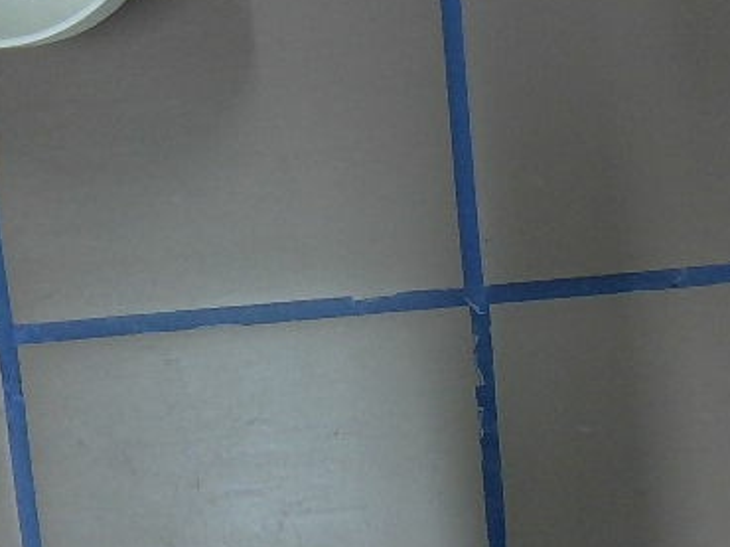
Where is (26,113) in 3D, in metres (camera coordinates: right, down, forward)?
(-0.167, -0.079, 0.472)

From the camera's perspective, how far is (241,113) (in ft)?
1.527

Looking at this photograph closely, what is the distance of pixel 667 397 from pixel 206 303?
24.2 centimetres

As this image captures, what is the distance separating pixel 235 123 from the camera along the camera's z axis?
18.34 inches

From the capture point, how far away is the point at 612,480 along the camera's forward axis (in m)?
0.464

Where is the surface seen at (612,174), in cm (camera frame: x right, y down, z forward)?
(12.5, -5.0, 45.6)

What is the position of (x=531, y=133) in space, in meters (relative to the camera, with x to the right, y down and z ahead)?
(0.084, -0.070, 0.457)

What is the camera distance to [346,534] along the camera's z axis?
47.4cm

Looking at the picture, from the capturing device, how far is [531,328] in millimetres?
462

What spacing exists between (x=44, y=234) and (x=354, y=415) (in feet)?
0.591

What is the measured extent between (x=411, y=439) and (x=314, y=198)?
13.3 centimetres

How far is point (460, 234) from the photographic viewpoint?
46.2cm

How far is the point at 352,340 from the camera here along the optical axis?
46.8 cm

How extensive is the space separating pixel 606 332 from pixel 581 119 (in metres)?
0.108

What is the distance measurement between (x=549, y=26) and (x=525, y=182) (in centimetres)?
7.7

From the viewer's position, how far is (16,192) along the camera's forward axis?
47.4 cm

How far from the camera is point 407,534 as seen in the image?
1.549 feet

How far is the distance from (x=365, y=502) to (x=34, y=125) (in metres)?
0.252
